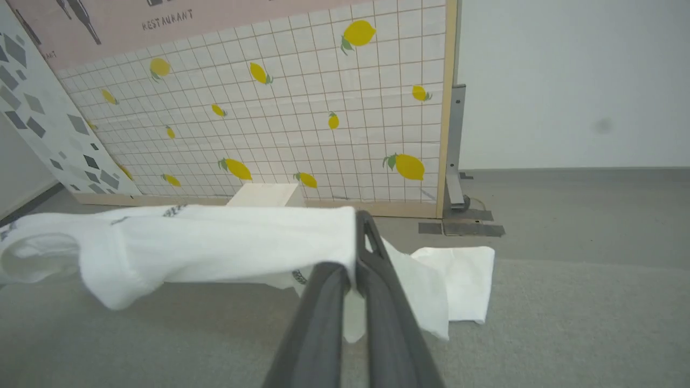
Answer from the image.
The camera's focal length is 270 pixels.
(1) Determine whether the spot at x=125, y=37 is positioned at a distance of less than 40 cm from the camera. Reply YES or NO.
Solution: NO
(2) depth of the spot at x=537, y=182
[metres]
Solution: 0.898 m
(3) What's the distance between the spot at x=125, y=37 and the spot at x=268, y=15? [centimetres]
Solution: 45.2 cm
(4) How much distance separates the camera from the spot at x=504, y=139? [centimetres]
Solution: 83.7 cm
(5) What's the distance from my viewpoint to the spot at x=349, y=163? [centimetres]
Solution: 80.0 cm
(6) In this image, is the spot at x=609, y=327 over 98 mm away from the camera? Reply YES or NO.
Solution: YES
